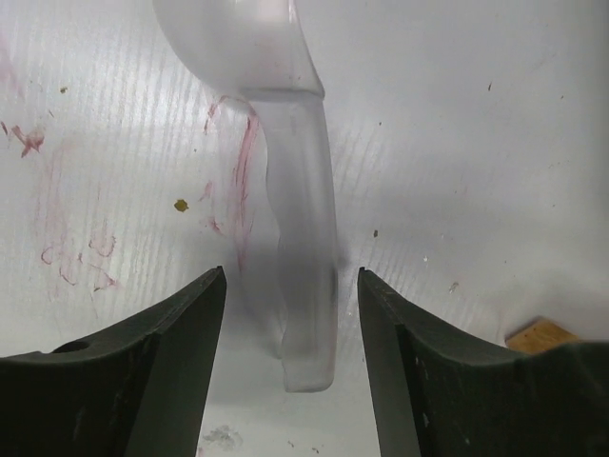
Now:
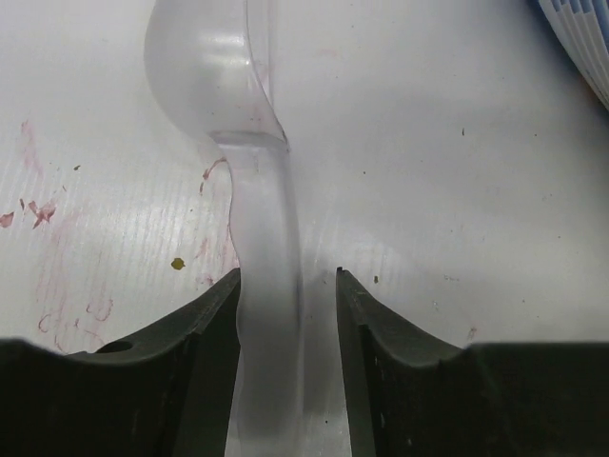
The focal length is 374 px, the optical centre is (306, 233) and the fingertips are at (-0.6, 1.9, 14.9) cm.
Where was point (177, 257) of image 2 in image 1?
[180, 199]
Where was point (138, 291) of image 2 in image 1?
[141, 230]
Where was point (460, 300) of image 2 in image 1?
[449, 257]
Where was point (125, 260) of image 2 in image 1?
[125, 197]
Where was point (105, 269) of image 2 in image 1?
[105, 206]
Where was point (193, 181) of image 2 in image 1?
[197, 117]
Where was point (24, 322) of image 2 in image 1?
[25, 253]
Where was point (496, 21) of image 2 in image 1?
out of view
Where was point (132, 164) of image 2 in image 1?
[128, 91]
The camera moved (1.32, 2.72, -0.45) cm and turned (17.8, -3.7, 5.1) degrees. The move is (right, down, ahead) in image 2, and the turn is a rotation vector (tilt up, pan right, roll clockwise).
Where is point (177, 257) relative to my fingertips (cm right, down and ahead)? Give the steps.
In image 1: (180, 199)
Lens distortion: small
Without the rotation = (180, 199) rotated by (-17.8, 3.7, -5.1) degrees = (206, 327)
Shift in y = 327 - 257 = 70 px
Pixels from centre = 327 - 233 = 94 px
Depth = (focal length · move down - pixels from centre · move ahead) / shift = (374 · 2.72 - 94 · (-0.45)) / 70 = (1017.28 - (-42.3)) / 70 = 1059.58 / 70 = 15.1 cm
Right of the camera = (x - centre x) · depth / focal length = (177 - 306) · 15.1 / 374 = -5.2 cm
Down from the camera = (y - centre y) · depth / focal length = (257 - 233) · 15.1 / 374 = 1.0 cm
From the fingertips = (right, down, depth) - fingertips = (-5.2, 1.0, 15.1) - (-0.6, 1.9, 14.9) = (-4.6, -0.9, 0.2) cm
Between the fingers? maybe
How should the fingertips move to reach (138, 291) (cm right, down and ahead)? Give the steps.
In image 1: (141, 230)
Lens distortion: small
Without the rotation = (141, 230) rotated by (-17.8, 3.7, -5.1) degrees = (167, 363)
Shift in y = 363 - 291 = 72 px
Pixels from centre = 363 - 233 = 130 px
Depth = (focal length · move down - pixels from centre · move ahead) / shift = (374 · 2.72 - 130 · (-0.45)) / 72 = (1017.28 - (-58.5)) / 72 = 1075.78 / 72 = 14.9 cm
Right of the camera = (x - centre x) · depth / focal length = (138 - 306) · 14.9 / 374 = -6.7 cm
Down from the camera = (y - centre y) · depth / focal length = (291 - 233) · 14.9 / 374 = 2.3 cm
From the fingertips = (right, down, depth) - fingertips = (-6.7, 2.3, 14.9) - (-0.6, 1.9, 14.9) = (-6.1, 0.4, 0.0) cm
Between the fingers? no
